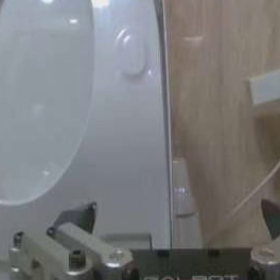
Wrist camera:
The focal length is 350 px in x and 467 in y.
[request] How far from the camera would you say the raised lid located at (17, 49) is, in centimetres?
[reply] 50.1 centimetres
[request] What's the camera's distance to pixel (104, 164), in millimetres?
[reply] 406 millimetres
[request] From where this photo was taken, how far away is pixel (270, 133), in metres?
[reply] 0.732 metres
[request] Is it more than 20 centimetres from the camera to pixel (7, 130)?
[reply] Yes
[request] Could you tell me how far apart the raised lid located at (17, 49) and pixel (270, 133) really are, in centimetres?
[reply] 52.5 centimetres
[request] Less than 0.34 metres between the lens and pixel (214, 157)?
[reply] No
